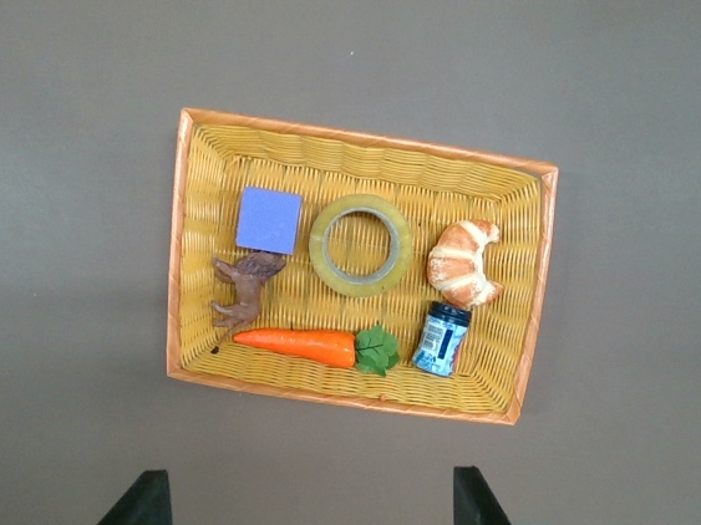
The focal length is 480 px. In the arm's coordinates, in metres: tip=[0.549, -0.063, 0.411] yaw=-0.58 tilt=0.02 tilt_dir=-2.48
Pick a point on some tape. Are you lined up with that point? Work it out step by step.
Tape: at (349, 285)
Where the gripper would land: (335, 303)
Offset right in the image ≈ 0.017 m
Offset up in the image ≈ 0.023 m
Image right, in the arm's axes = (cos(yaw), sin(yaw)) = (cos(-0.58), sin(-0.58)) = (0.836, -0.548)
Image up, in the arm's axes = (-sin(yaw), cos(yaw)) = (0.548, 0.836)
Move = offset right × image right + offset up × image up = 0.017 × (0.836, -0.548) + 0.023 × (0.548, 0.836) = (0.027, 0.010) m
Target = tip + move = (0.549, -0.063) + (0.027, 0.010) = (0.576, -0.053) m
Length of the move = √(0.027² + 0.010²) = 0.029 m
Lined up (within 0.02 m)? 0.029 ≥ 0.02, so no
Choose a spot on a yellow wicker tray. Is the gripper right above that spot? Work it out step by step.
Yellow wicker tray: at (440, 185)
Where the gripper would land: (335, 303)
Offset right in the image ≈ 0.121 m
Offset up in the image ≈ 0.135 m
Image right, in the arm's axes = (cos(yaw), sin(yaw)) = (cos(-0.58), sin(-0.58)) = (0.836, -0.548)
Image up, in the arm's axes = (-sin(yaw), cos(yaw)) = (0.548, 0.836)
Move = offset right × image right + offset up × image up = 0.121 × (0.836, -0.548) + 0.135 × (0.548, 0.836) = (0.175, 0.047) m
Target = tip + move = (0.549, -0.063) + (0.175, 0.047) = (0.724, -0.016) m
Length of the move = √(0.175² + 0.047²) = 0.181 m
Lined up (within 0.02 m)? 0.181 ≥ 0.02, so no
